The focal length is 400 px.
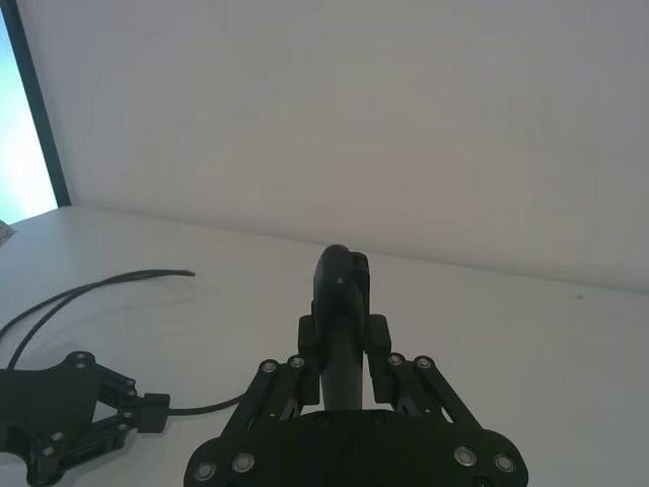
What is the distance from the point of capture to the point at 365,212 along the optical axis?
0.63m

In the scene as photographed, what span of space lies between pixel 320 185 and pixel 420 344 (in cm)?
30.8

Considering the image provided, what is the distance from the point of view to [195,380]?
377 mm

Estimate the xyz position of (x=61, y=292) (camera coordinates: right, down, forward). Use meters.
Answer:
(-0.334, 0.062, 0.506)

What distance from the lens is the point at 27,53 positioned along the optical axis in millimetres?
707

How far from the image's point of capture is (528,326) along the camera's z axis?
464mm

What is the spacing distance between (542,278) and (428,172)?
0.23 metres

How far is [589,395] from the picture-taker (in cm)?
37.5

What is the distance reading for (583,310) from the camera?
1.611 ft

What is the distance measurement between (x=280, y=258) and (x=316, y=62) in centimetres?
28.3

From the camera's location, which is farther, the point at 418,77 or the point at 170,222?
the point at 170,222

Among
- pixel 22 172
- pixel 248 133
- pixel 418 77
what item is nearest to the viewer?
pixel 418 77

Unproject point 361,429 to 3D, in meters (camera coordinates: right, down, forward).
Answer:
(0.010, 0.051, 0.108)

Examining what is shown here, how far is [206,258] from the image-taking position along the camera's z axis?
1.948ft

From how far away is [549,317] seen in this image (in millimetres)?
480

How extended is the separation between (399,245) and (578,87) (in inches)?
12.26

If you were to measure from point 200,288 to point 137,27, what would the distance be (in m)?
0.43

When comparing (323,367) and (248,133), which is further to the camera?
(248,133)

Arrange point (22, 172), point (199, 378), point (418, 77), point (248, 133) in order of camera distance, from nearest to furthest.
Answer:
point (199, 378)
point (418, 77)
point (248, 133)
point (22, 172)

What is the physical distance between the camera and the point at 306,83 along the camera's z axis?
57.1 cm

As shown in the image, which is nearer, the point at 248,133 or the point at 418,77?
the point at 418,77

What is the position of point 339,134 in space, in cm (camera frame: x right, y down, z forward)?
(2.4, -16.2, 59.0)
